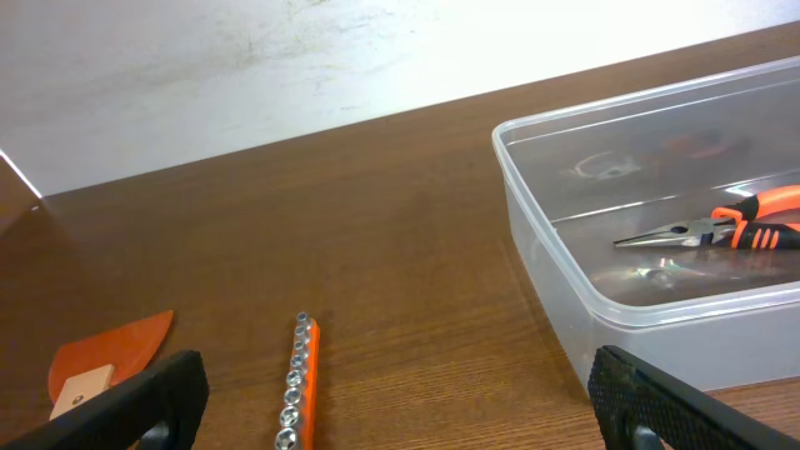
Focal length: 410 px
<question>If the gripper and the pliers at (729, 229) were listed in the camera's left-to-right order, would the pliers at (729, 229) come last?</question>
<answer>yes</answer>
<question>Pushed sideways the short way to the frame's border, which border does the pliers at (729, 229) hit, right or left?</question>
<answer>right</answer>
